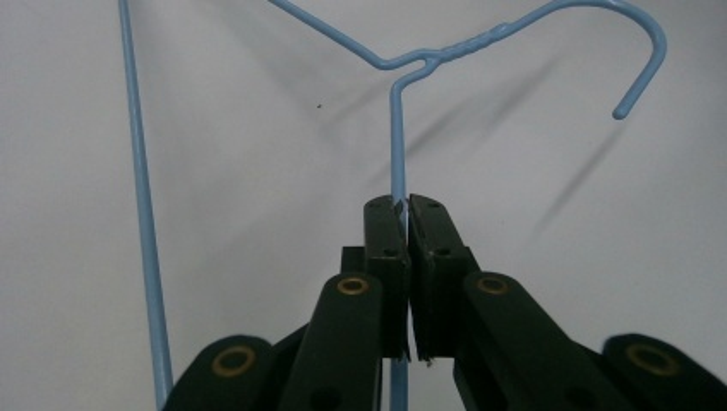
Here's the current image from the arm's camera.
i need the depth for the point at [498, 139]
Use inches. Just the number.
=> 7
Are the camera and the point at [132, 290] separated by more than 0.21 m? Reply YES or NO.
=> NO.
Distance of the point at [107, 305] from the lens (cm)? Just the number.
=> 15
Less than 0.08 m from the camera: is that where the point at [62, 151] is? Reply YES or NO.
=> NO.
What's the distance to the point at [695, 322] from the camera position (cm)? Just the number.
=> 15
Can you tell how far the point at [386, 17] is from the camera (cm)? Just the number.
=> 20
